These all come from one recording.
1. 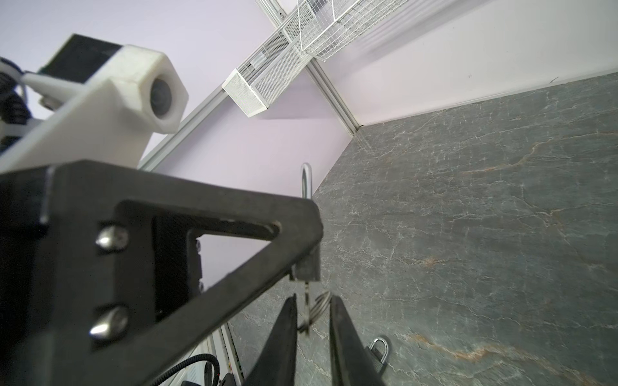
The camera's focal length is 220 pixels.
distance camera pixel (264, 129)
roughly 67.4 cm
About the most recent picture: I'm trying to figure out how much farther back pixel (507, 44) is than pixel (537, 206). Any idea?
roughly 12.1 cm
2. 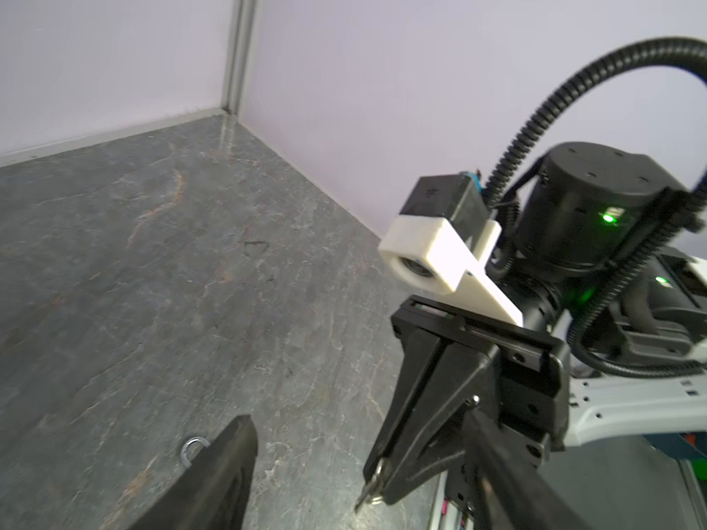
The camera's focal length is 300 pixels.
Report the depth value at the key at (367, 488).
roughly 14.5 cm
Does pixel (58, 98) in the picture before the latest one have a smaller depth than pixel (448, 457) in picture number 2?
yes
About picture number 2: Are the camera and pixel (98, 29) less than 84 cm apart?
yes
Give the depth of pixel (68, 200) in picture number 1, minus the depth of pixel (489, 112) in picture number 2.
-45.4 cm
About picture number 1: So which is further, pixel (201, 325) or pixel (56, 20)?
pixel (56, 20)
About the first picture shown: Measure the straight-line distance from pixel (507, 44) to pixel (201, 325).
roughly 59.5 cm
